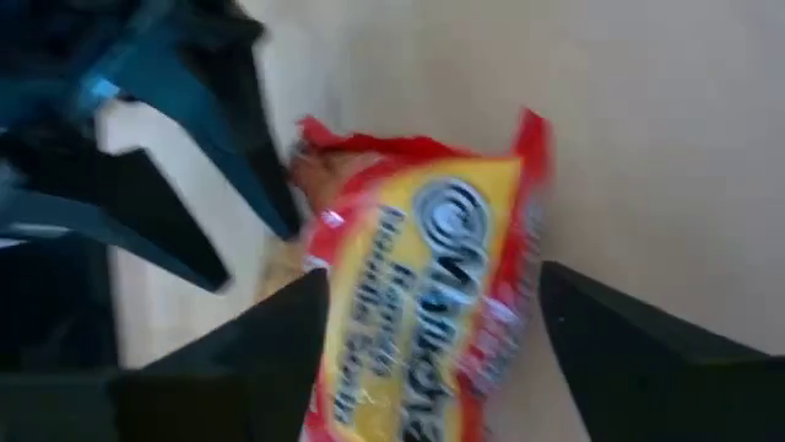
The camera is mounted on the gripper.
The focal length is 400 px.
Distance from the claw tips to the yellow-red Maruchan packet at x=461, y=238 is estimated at 1.7 cm.
